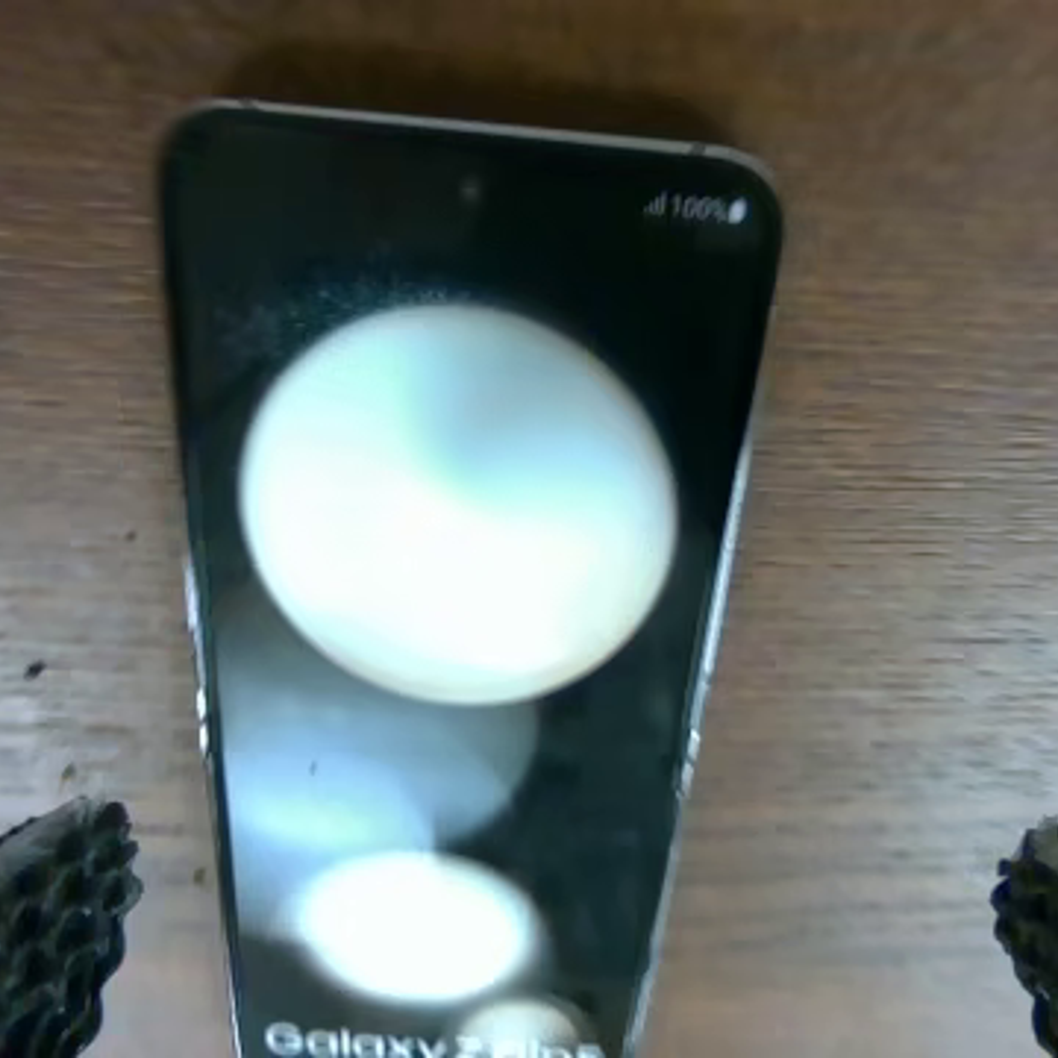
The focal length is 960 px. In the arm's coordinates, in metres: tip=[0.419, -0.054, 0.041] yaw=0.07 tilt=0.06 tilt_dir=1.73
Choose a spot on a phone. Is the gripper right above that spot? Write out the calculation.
Phone: at (474, 292)
Where the gripper would land: (585, 661)
Error right in the picture ~ -0.014 m
Error up in the picture ~ 0.050 m
Picture right, in the arm's axes = (cos(yaw), sin(yaw)) = (cos(0.07), sin(0.07)) = (0.998, 0.070)
Picture up, in the arm's axes = (-sin(yaw), cos(yaw)) = (-0.070, 0.998)
Move = error right * picture right + error up * picture up = -0.014 * (0.998, 0.070) + 0.050 * (-0.070, 0.998) = (-0.017, 0.049) m
Goal = tip + move = (0.419, -0.054) + (-0.017, 0.049) = (0.402, -0.005) m
Distance to move = sqrt((-0.017)**2 + 0.049**2) = 0.052 m
Lined up (within 0.02 m)? 0.052 >= 0.02, so no
